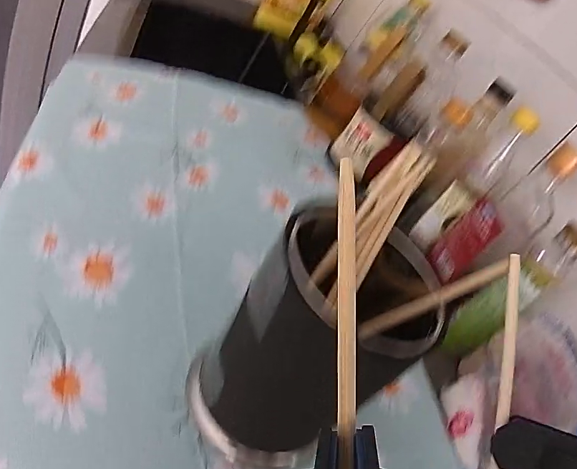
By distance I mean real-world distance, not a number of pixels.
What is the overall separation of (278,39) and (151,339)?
858 mm

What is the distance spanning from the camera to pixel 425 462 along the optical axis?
0.352m

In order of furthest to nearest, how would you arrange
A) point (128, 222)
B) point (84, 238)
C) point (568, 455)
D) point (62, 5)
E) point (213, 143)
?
1. point (62, 5)
2. point (213, 143)
3. point (128, 222)
4. point (84, 238)
5. point (568, 455)

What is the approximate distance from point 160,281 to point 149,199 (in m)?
0.103

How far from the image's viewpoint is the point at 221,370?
272mm

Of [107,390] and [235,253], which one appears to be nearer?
[107,390]

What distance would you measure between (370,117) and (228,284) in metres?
0.322

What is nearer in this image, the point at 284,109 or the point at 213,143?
the point at 213,143

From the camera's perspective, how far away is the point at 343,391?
0.122 metres

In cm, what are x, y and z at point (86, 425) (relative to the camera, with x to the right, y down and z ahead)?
(-14.1, 12.0, 25.8)

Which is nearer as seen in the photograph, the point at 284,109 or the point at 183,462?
the point at 183,462

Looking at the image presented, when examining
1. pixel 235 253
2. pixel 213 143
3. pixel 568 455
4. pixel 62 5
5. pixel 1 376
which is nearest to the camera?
pixel 568 455

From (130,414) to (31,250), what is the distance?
0.166m

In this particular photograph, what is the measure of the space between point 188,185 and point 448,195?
0.299 m

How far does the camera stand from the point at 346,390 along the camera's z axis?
0.122 m

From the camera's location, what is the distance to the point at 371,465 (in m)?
0.090

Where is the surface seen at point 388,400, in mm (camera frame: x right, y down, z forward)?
(93, 155, 388)

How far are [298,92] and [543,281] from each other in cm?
54.9

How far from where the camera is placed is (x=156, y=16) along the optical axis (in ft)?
3.007

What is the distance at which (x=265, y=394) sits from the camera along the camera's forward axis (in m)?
0.244

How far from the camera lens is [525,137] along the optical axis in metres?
0.453

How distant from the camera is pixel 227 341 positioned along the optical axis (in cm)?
26.6

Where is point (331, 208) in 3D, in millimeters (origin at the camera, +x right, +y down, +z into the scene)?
(25, -16, 264)
